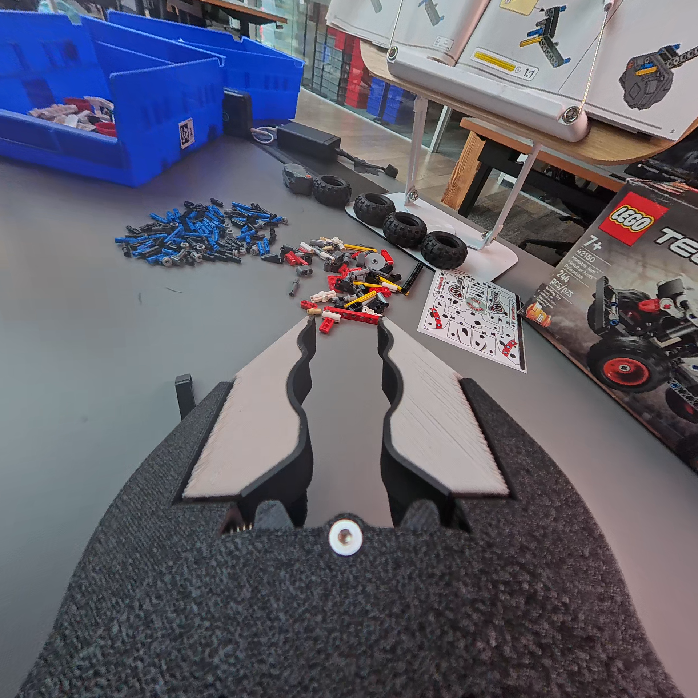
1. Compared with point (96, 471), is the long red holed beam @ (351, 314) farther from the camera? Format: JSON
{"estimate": true}
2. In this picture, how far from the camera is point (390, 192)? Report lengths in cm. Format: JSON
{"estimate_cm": 50.2}
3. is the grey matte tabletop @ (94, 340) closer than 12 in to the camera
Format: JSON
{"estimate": true}
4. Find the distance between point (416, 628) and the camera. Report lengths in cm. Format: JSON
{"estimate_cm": 4.2}
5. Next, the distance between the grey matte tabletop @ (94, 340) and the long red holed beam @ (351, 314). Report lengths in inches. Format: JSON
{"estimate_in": 7.4}
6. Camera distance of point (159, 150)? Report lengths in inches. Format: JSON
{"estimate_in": 14.1}
